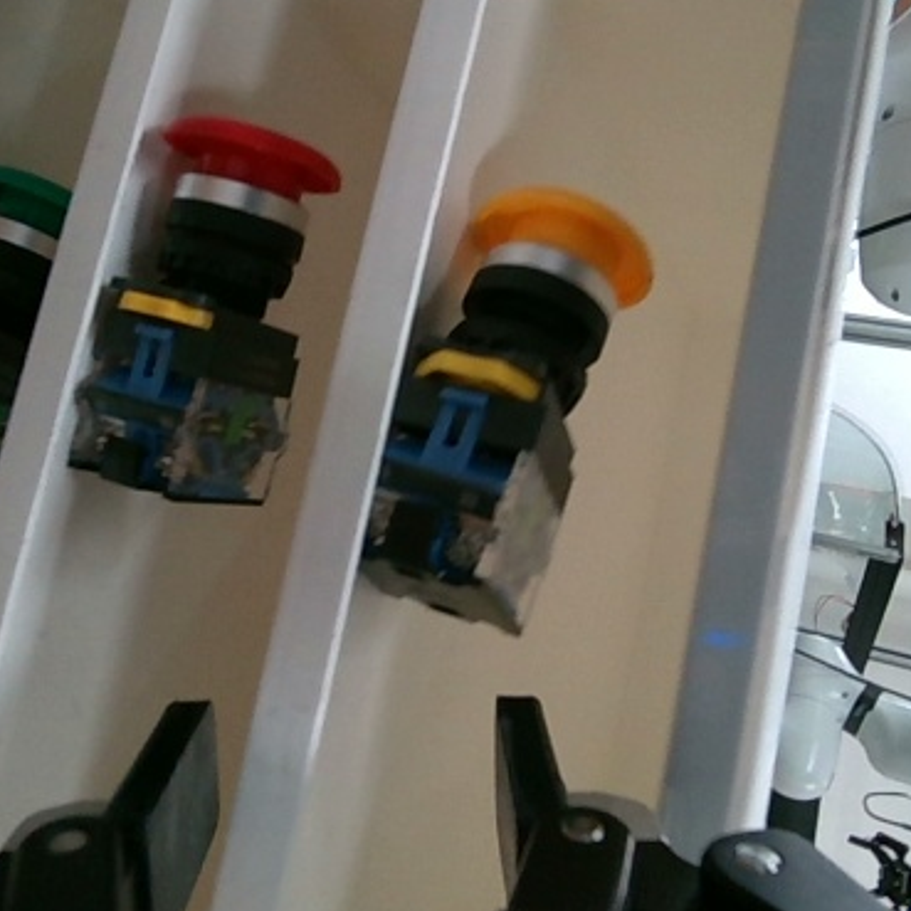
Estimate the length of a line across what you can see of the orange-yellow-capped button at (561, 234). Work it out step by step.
Real span ~ 3.3 cm
Edges: (487, 205), (650, 270)
Apparent span = sqrt((650 - 487)**2 + (270 - 205)**2) = 175 px
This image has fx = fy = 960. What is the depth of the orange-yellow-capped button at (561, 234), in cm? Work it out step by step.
Depth = focal length * real span / apparent span = 960 * 3.3 / 175 = 18.1 cm
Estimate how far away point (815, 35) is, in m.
0.146
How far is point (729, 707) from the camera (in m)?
0.131
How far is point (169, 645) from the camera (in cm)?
21.2
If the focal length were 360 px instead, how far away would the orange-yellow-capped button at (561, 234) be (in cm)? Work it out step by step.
Depth = focal length * real span / apparent span = 360 * 3.3 / 175 = 6.8 cm
